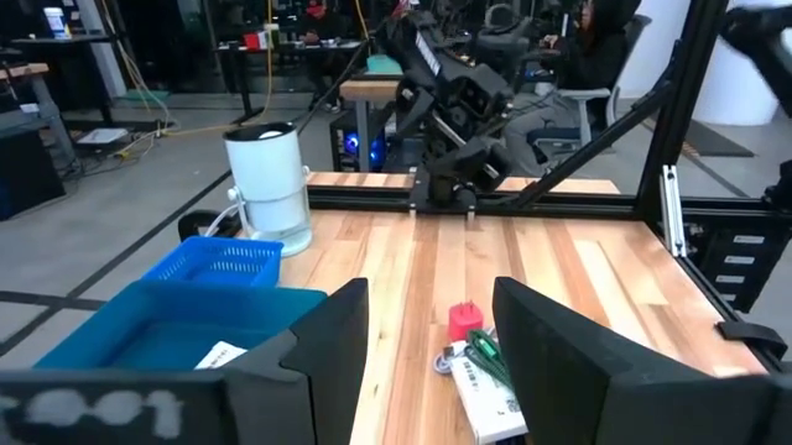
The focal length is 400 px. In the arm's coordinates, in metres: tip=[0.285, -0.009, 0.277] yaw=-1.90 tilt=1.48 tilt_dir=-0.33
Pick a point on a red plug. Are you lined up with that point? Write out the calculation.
Red plug: pixel (465, 319)
Where the gripper would land if it went straight down: below the picture
Error right in the picture ≈ 0.067 m
Error up in the picture ≈ 0.274 m
Picture right, in the arm's axes = (cos(yaw), sin(yaw)) = (cos(-1.90), sin(-1.90)) = (-0.323, -0.946)
Picture up, in the arm's axes = (-sin(yaw), cos(yaw)) = (0.946, -0.323)
Move = error right × picture right + error up × picture up = 0.067 × (-0.323, -0.946) + 0.274 × (0.946, -0.323) = (0.238, -0.152) m
New position = tip + move = (0.285, -0.009) + (0.238, -0.152) = (0.523, -0.161) m
Length of the move = √(0.238² + (-0.152)²) = 0.282 m
Lined up (within 0.02 m)? 0.282 ≥ 0.02, so no
